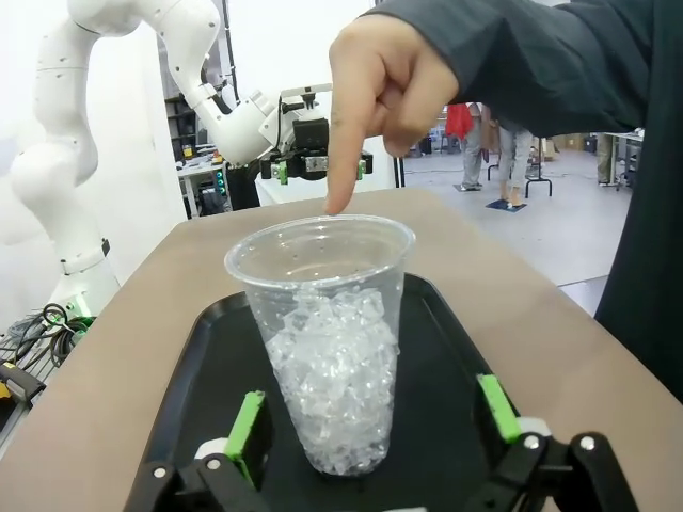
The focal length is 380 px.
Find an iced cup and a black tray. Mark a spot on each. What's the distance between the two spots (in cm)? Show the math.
Iced cup: at (310, 333), depth: about 16.2 cm
Black tray: at (432, 468), depth: about 21.8 cm
Gap in the image plane: about 12.5 cm
Depth gap = 21.8 - 16.2 = 5.6 cm
Total distance = sqrt(gap in the image plane^2 + depth gap^2) = sqrt(12.5^2 + 5.6^2) = 13.7 cm
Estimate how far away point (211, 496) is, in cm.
8.7
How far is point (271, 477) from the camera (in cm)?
22.4
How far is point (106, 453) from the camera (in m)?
0.242
